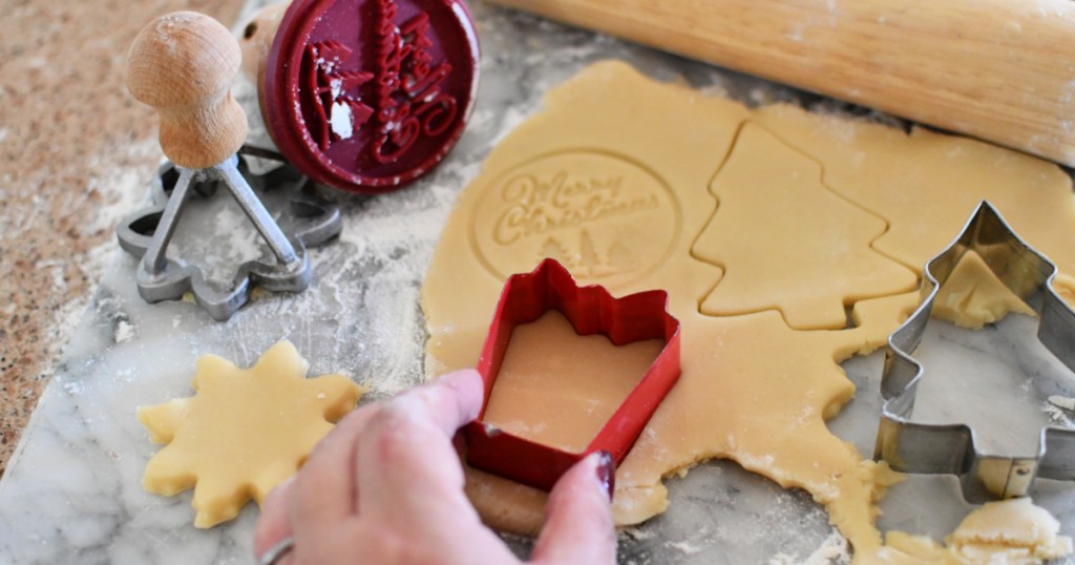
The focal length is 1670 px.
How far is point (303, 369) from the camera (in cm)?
51.2
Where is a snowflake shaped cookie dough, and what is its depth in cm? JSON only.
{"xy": [240, 431], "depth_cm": 49.1}
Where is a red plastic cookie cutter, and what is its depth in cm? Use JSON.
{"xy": [584, 321], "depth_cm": 50.5}
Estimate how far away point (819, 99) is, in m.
0.579
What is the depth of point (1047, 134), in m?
0.534
